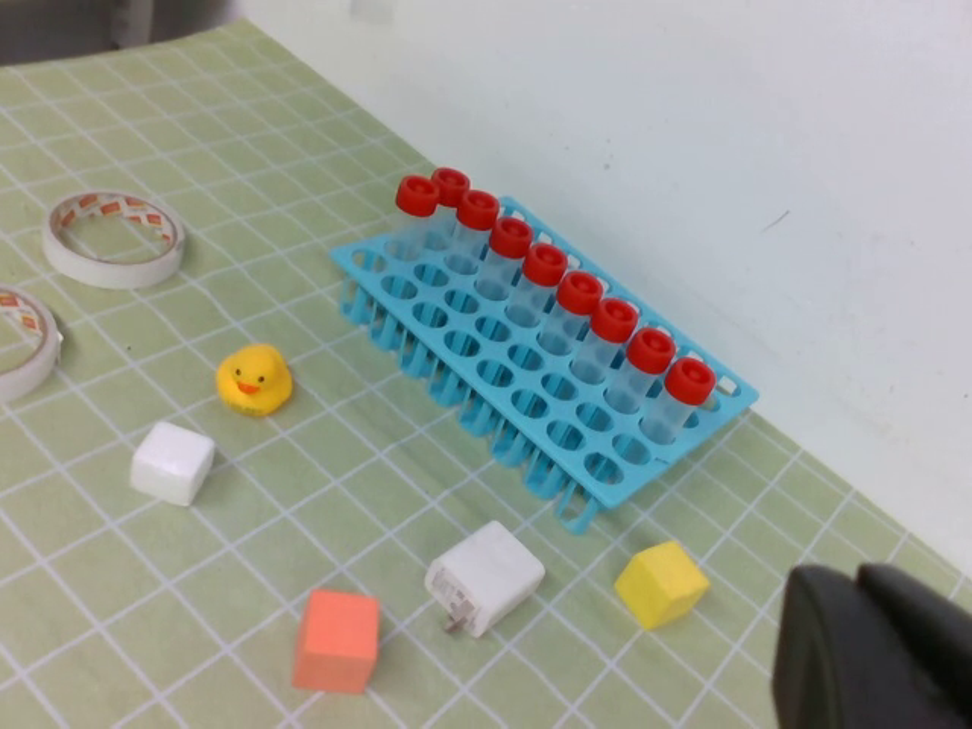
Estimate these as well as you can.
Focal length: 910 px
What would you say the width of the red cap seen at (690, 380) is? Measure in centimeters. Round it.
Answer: Best guess: 3 centimeters.
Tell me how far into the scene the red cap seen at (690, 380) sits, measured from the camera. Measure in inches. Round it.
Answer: The red cap seen at (690, 380) sits about 23 inches away.
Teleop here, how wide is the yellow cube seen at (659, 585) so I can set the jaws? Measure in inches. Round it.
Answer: 2 inches
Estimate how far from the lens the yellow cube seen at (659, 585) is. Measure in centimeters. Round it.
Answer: It's about 54 centimeters away.
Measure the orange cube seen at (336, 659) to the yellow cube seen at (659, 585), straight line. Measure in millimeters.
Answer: ~200 millimeters
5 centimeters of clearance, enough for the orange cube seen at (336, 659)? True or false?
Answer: true
